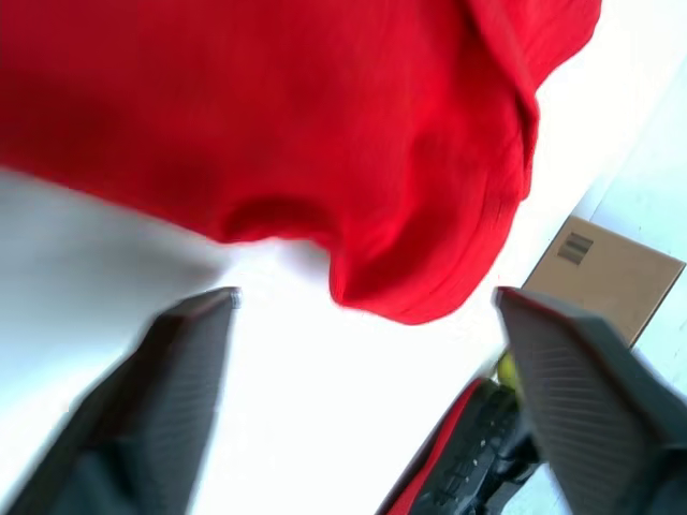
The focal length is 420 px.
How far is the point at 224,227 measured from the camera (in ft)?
0.308

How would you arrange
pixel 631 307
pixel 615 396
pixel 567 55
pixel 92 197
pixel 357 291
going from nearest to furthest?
pixel 615 396, pixel 92 197, pixel 357 291, pixel 567 55, pixel 631 307

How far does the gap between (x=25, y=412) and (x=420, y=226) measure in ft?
0.353

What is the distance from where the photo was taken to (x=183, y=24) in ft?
0.263

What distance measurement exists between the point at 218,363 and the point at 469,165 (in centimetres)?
9.7

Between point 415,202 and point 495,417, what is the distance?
1.049 ft

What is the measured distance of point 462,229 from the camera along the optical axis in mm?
133

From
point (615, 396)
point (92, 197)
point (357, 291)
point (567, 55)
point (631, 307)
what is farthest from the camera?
point (631, 307)

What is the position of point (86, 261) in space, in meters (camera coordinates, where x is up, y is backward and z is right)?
(-0.002, -0.085, -0.052)

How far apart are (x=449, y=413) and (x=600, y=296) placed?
168 millimetres

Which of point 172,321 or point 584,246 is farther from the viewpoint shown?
point 584,246

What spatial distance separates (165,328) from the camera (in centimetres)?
7.3

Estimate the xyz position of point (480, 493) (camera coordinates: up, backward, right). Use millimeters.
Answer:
(-212, -370, 121)

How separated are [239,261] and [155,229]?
2.3 cm

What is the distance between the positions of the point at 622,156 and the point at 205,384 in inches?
20.98

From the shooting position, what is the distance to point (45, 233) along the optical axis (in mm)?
79

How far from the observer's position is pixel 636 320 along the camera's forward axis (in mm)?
329

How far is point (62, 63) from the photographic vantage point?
0.074 m

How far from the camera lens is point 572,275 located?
35.9 centimetres

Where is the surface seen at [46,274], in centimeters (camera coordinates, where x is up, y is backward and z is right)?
(-0.4, -8.2, -5.8)

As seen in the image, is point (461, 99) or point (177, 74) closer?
point (177, 74)

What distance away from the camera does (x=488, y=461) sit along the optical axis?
14.47 inches

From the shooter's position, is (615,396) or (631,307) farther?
(631,307)
